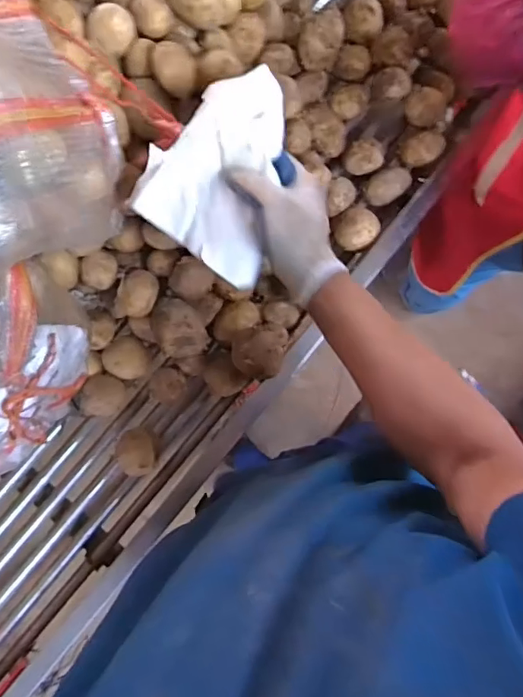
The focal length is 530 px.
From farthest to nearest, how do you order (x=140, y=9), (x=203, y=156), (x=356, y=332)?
(x=140, y=9), (x=203, y=156), (x=356, y=332)

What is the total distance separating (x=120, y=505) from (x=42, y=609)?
16.2 cm

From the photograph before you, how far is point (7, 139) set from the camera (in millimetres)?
462

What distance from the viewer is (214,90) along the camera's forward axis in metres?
0.53

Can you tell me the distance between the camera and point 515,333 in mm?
1518

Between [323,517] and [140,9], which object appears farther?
[140,9]

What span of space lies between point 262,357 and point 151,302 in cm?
15.8

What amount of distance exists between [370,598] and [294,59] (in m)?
0.68

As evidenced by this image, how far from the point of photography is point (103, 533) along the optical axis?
72.4cm

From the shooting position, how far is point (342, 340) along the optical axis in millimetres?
495

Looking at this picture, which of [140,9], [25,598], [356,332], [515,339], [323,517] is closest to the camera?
[323,517]

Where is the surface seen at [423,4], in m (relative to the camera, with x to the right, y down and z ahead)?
(0.233, -0.497, 0.768)

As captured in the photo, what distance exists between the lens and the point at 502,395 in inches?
61.43

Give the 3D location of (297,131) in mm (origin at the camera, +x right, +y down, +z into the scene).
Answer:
(48, -291, 710)

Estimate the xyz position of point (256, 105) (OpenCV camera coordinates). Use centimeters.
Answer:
(-0.5, -24.3, 53.1)

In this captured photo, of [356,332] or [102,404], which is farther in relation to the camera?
[102,404]

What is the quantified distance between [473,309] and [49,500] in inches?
49.60

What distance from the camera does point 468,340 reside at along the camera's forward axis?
61.56 inches

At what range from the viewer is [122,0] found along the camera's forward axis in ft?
2.13

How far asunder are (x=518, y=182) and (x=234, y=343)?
0.40 meters

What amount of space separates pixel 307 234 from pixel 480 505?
0.889ft

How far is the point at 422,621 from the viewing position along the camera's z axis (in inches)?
9.91

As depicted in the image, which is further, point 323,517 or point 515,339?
point 515,339
